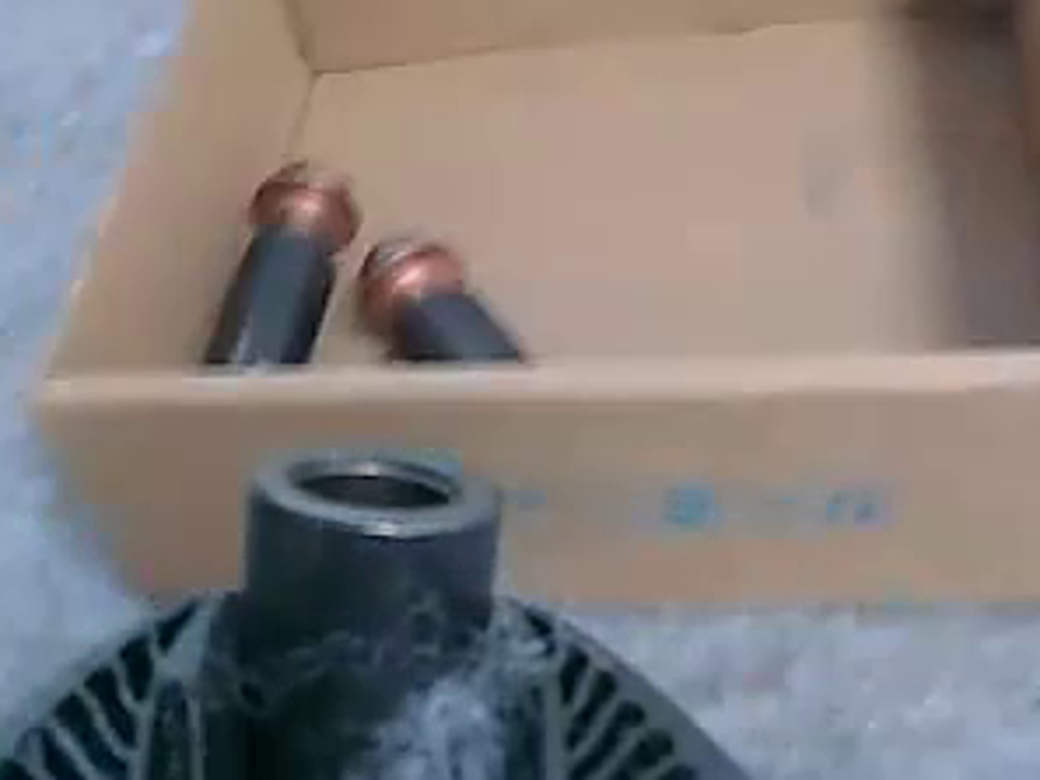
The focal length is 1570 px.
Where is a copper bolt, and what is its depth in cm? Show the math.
Location: (302, 197)
Endpoints: (259, 186), (359, 218)
Size in pixels = sqrt((359 - 259)^2 + (218 - 186)^2) = 105 px
True size ≈ 2.0 cm
Depth = focal length * true size / size in pixels = 1570 * 2.0 / 105 = 29.9 cm
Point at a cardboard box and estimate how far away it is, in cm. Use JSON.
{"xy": [744, 89], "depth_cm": 32.1}
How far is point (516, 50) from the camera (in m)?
0.345
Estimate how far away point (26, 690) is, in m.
0.254
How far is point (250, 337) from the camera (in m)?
0.275
